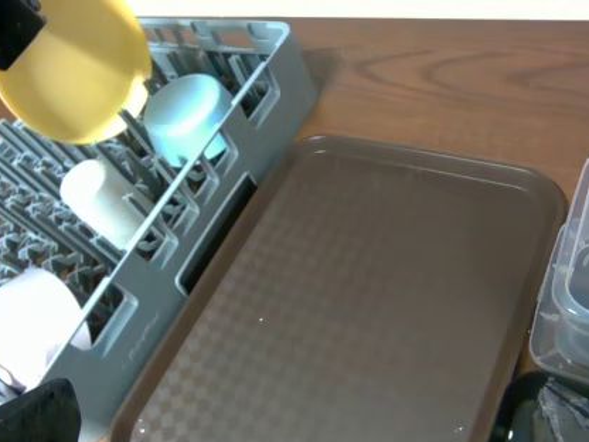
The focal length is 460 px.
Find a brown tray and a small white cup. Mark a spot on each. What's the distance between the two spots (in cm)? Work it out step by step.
Brown tray: pixel (313, 398), depth ≈ 38.8 cm
Small white cup: pixel (27, 312), depth ≈ 39.7 cm
Offset in the image plane ≈ 25.9 cm
Depth offset = 39.7 - 38.8 = 0.9 cm
Straight-line distance = √(offset in the image plane² + depth offset²) = √(25.9² + 0.9²) = 25.9 cm
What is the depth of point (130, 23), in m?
0.49
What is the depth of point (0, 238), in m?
0.59
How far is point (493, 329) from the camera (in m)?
0.37
